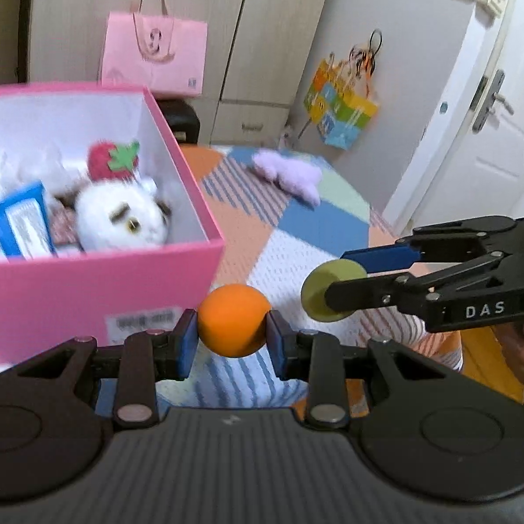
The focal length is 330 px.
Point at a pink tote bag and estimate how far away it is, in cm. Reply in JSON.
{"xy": [157, 52], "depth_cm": 86.4}
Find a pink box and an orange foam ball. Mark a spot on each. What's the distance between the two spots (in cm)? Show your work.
Pink box: at (20, 307), depth ~ 15.8 cm
Orange foam ball: at (231, 315), depth ~ 14.9 cm
Difference in the image plane ~ 11.9 cm
Depth difference = 15.8 - 14.9 = 0.9 cm
Straight-line distance = sqrt(difference in the image plane**2 + depth difference**2) = sqrt(11.9**2 + 0.9**2) = 11.9 cm
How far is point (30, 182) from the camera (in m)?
0.25
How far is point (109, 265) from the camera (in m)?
0.16
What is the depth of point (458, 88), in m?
0.68
